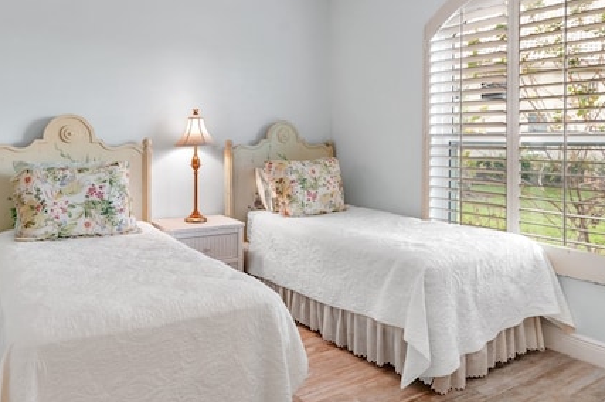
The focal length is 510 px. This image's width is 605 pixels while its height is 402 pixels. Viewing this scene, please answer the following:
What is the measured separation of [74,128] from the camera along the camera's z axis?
325cm

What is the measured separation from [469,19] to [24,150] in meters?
3.02

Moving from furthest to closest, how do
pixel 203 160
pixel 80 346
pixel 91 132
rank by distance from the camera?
pixel 203 160, pixel 91 132, pixel 80 346

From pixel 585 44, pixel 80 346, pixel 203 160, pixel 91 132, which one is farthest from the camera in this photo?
pixel 203 160

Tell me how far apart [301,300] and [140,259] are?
4.42 ft

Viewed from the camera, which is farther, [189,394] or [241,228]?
[241,228]

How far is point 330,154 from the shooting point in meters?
4.55

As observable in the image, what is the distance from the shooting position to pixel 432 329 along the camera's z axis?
99.0 inches

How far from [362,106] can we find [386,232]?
4.94 ft

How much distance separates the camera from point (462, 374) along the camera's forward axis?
263 centimetres

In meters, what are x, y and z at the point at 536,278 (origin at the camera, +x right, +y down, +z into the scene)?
(1.29, 0.42, 2.96)

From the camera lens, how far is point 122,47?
3.45m

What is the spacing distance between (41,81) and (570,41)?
3.19 meters

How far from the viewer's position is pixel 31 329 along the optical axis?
5.10ft

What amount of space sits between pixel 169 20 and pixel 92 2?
1.83 feet

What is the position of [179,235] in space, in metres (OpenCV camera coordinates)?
(-0.83, 0.23, 3.36)

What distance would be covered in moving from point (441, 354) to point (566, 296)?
1.01m

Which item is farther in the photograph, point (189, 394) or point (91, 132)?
point (91, 132)

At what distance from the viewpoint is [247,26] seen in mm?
4033

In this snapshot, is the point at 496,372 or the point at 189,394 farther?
the point at 496,372

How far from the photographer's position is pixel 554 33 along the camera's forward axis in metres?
2.92

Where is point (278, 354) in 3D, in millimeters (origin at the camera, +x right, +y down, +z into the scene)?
(-94, 564, 1920)

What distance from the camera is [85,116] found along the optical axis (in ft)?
11.0
